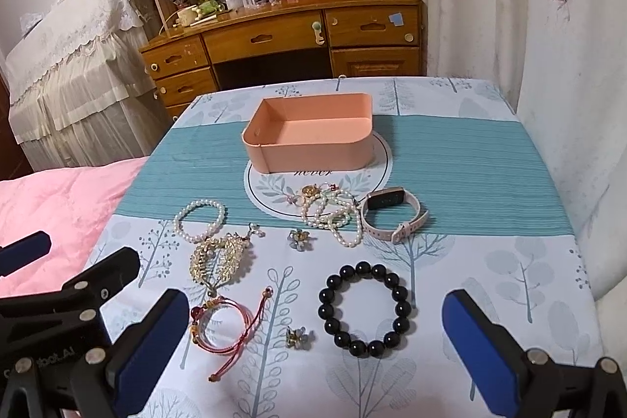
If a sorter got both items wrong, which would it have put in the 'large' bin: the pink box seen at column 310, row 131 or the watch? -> The watch
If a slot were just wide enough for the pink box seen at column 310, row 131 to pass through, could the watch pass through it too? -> Yes
